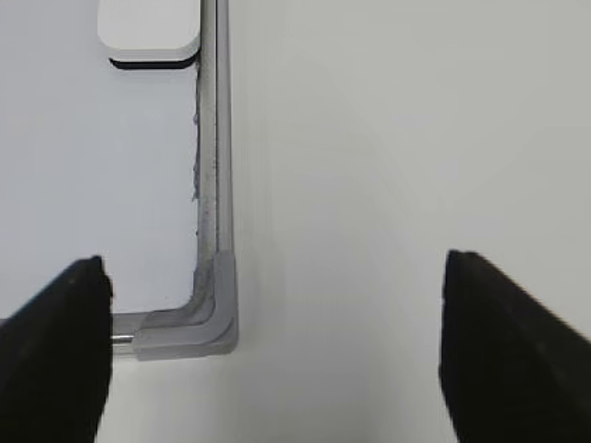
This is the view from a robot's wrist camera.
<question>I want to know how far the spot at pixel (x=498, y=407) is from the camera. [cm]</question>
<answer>Roughly 9.6 centimeters.</answer>
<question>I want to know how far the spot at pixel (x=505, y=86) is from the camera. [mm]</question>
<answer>Its depth is about 419 millimeters.</answer>
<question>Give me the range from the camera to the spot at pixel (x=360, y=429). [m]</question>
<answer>0.309 meters.</answer>
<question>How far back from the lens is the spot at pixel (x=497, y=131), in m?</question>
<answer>I'd say 0.400 meters.</answer>
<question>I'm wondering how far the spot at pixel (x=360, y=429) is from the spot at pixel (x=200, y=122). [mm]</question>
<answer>Around 183 millimeters, point to point.</answer>
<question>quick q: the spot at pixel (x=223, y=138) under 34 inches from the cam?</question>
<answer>Yes</answer>
